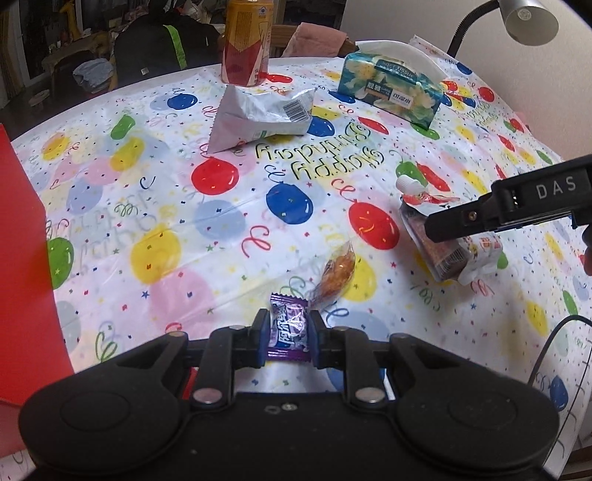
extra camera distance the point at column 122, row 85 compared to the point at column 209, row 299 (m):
1.008
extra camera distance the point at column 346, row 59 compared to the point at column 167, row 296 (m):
0.166
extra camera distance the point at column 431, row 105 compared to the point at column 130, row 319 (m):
0.172
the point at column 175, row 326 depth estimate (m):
0.153
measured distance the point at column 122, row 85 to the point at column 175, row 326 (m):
1.713
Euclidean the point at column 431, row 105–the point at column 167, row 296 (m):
0.405
